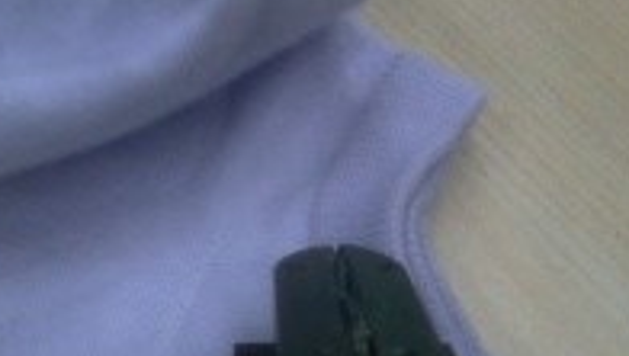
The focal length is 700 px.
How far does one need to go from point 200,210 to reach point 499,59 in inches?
2.64

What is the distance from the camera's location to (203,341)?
0.321ft

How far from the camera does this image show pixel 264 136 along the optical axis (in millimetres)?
113

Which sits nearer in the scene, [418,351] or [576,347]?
[418,351]

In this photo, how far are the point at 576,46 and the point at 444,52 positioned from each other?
25mm

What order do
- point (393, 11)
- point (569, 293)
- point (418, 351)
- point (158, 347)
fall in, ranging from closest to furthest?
point (418, 351) → point (158, 347) → point (569, 293) → point (393, 11)

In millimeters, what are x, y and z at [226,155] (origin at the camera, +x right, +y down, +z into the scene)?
(-15, -3, 115)

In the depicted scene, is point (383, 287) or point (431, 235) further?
point (431, 235)

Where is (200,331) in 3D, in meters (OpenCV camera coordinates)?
(-0.017, 0.022, 0.099)

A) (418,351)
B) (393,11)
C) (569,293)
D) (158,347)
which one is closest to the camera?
(418,351)

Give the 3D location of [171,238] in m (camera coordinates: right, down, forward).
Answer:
(-0.023, 0.010, 0.109)

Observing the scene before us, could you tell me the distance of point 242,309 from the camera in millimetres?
101

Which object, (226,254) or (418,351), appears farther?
(226,254)

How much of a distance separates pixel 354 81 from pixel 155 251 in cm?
4.2

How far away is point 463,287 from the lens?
0.390 ft

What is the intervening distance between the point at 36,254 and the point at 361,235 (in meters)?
0.051

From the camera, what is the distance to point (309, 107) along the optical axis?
0.374 ft

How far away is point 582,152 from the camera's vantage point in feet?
0.429

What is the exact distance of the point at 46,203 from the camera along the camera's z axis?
0.111m

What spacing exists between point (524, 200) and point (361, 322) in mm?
60

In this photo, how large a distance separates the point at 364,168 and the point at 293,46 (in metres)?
0.026

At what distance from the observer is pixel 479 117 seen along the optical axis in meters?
0.135

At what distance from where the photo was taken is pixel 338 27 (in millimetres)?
123
